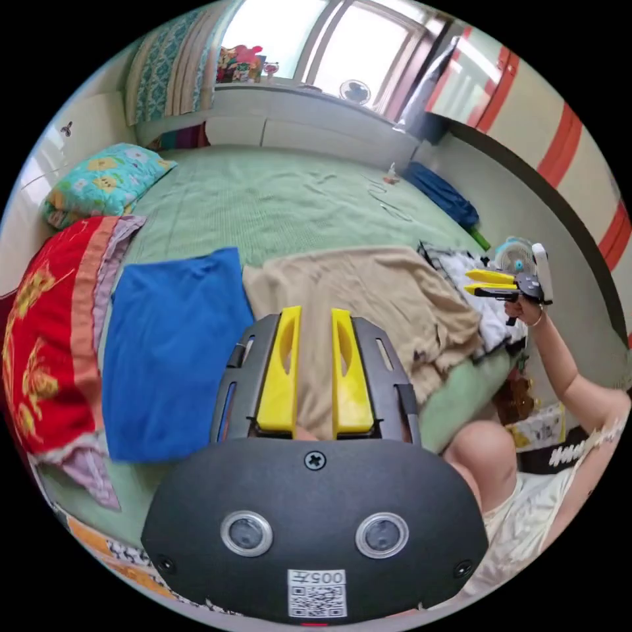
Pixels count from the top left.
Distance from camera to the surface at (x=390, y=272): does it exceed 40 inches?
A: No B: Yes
A
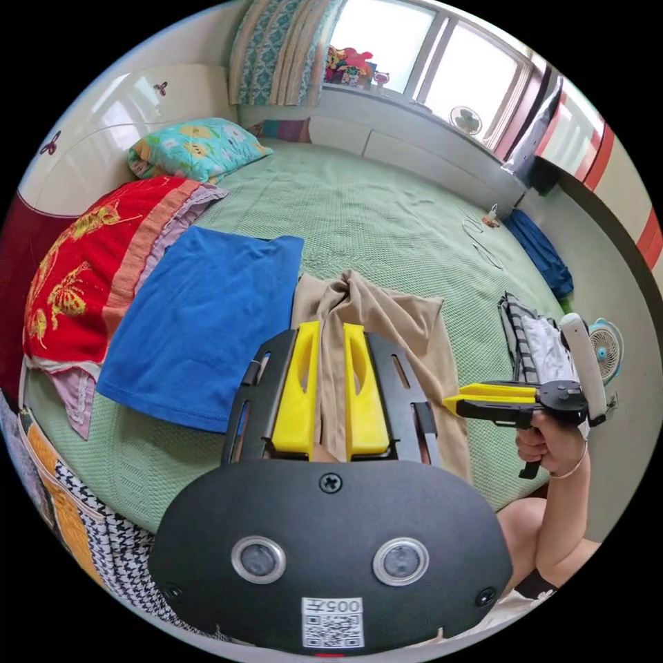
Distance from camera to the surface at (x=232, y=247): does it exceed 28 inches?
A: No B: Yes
A
